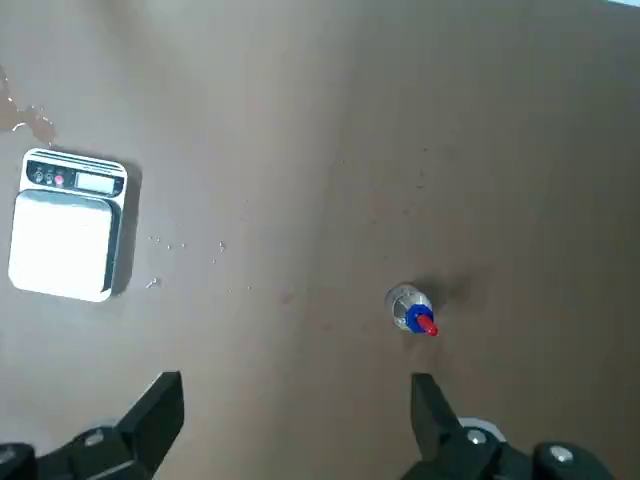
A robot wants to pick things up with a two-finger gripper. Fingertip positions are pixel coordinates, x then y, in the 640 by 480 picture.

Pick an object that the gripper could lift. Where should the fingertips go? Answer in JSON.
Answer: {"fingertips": [[388, 310], [450, 321]]}

